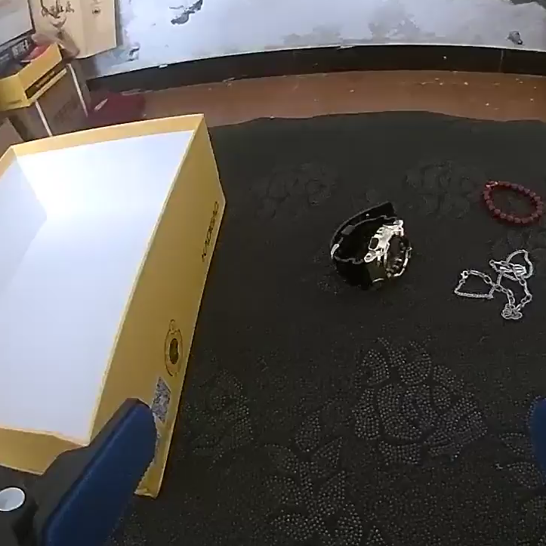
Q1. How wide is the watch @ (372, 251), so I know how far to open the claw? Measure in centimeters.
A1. 6.3 centimeters

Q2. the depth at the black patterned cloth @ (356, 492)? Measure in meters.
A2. 0.280 meters

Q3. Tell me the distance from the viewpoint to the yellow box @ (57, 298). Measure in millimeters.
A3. 394 millimeters

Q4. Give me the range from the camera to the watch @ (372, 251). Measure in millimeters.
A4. 368 millimeters

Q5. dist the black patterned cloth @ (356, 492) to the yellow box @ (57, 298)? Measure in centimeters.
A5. 33.1 centimeters

